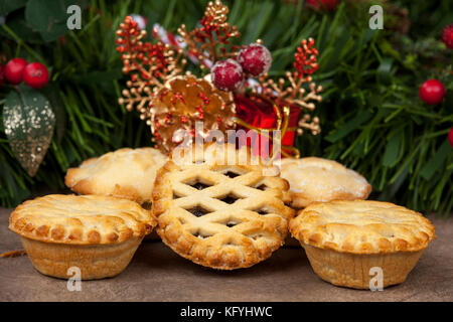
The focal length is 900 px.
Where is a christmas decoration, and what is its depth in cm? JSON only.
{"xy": [168, 90], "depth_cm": 46.6}
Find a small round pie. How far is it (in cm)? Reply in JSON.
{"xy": [81, 233], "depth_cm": 40.3}
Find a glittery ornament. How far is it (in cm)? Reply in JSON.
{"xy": [188, 111], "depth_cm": 46.9}
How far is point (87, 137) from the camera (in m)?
0.524
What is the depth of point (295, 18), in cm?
55.1
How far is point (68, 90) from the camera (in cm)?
51.6
